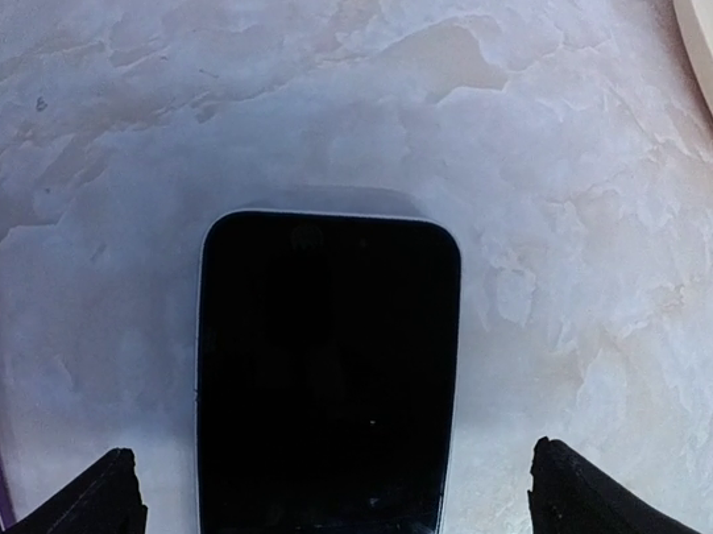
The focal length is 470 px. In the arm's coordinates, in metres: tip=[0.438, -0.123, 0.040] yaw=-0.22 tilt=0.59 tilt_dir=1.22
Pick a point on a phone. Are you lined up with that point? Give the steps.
Phone: pixel (326, 357)
Spot straight below the gripper: (327, 447)
Error right in the picture ≈ 0.000 m
Error up in the picture ≈ 0.025 m
Picture right, in the arm's axes = (cos(yaw), sin(yaw)) = (cos(-0.22), sin(-0.22)) = (0.976, -0.218)
Picture up, in the arm's axes = (-sin(yaw), cos(yaw)) = (0.218, 0.976)
Move = error right · picture right + error up · picture up = 0.000 · (0.976, -0.218) + 0.025 · (0.218, 0.976) = (0.005, 0.024) m
New position = tip + move = (0.438, -0.123) + (0.005, 0.024) = (0.443, -0.099) m
Distance to move = √(0.005² + 0.024²) = 0.025 m
Lined up (within 0.02 m)? 0.025 ≥ 0.02, so no
